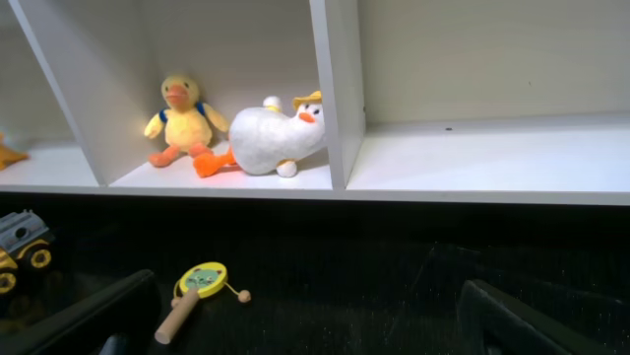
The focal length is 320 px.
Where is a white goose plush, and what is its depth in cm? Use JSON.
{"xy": [274, 139], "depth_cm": 34.7}
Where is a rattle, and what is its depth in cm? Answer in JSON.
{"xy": [202, 281], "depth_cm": 34.5}
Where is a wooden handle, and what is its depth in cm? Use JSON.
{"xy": [167, 330], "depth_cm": 28.7}
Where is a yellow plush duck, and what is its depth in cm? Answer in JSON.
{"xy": [182, 117], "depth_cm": 45.6}
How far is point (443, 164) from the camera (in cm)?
34.5
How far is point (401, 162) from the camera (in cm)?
36.3
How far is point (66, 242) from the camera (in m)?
0.489
